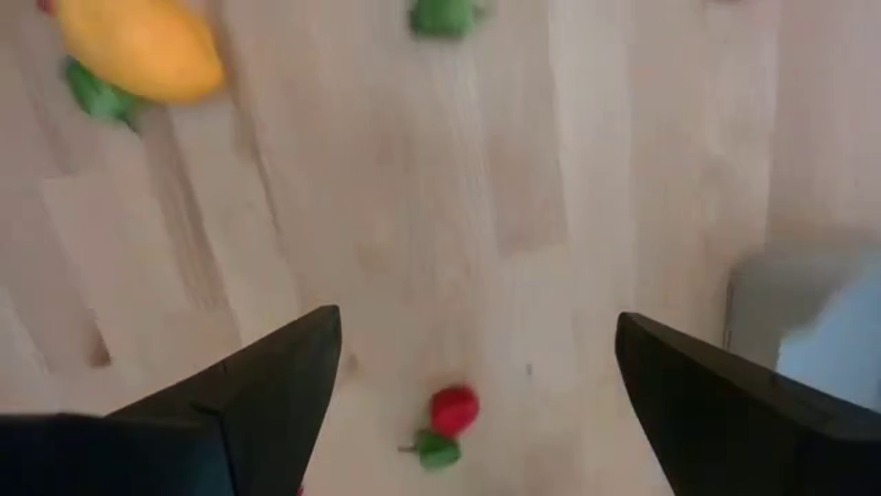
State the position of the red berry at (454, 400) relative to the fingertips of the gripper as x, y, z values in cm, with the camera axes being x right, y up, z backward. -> (-0.2, -8.8, -21.3)
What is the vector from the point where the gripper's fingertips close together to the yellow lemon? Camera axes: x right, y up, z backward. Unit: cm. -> (-15.3, 11.8, -9.9)
